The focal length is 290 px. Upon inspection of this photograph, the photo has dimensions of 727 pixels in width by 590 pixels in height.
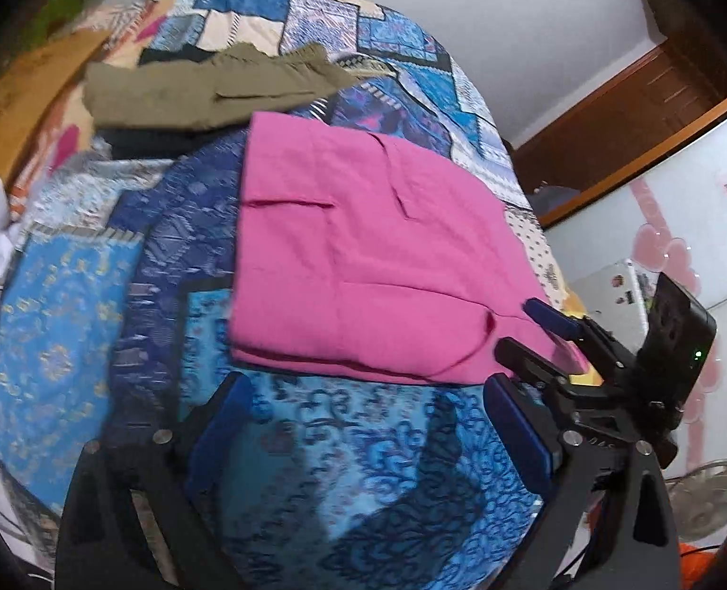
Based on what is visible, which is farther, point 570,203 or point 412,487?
point 570,203

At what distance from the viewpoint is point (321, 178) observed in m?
0.16

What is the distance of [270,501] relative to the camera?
0.08 metres

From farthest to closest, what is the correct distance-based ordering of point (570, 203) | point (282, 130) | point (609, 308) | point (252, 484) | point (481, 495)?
1. point (570, 203)
2. point (609, 308)
3. point (282, 130)
4. point (481, 495)
5. point (252, 484)

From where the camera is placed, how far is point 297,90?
27.5 centimetres

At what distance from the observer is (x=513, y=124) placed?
72.67 inches

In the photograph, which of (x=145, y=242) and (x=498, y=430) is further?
(x=145, y=242)

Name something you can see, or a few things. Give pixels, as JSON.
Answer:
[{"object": "fan", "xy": [712, 502]}, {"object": "patchwork bedspread", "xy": [82, 298]}]

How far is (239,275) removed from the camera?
0.393 ft

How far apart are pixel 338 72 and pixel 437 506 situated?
0.45 m

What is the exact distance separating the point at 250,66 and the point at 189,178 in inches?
9.56

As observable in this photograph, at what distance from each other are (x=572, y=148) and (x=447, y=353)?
2358mm

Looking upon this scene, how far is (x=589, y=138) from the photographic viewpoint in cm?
140.5

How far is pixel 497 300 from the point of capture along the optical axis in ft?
0.61

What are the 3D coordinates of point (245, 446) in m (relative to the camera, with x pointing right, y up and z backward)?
(-0.044, -0.057, -0.092)

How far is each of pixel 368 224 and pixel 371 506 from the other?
136 mm

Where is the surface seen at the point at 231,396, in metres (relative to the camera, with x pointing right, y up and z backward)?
(-0.045, -0.035, -0.088)

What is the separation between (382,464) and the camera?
103 mm
